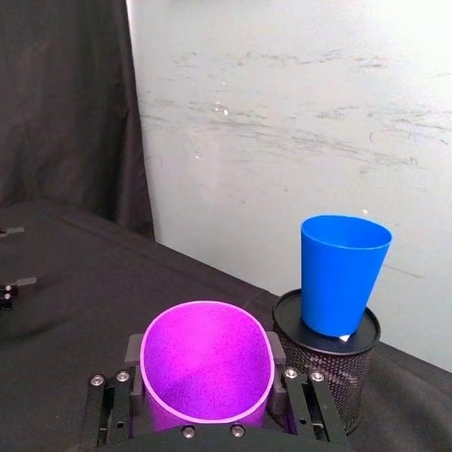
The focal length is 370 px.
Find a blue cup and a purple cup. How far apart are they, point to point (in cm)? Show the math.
Blue cup: pixel (343, 249), depth ≈ 24.8 cm
Purple cup: pixel (207, 357), depth ≈ 16.9 cm
Difference across the image ≈ 10.7 cm
Depth difference = 24.8 - 16.9 = 7.9 cm
Total distance = √(difference across the image² + depth difference²) = √(10.7² + 7.9²) = 13.3 cm
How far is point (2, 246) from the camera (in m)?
0.652
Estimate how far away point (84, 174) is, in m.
0.919
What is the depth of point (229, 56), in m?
0.747
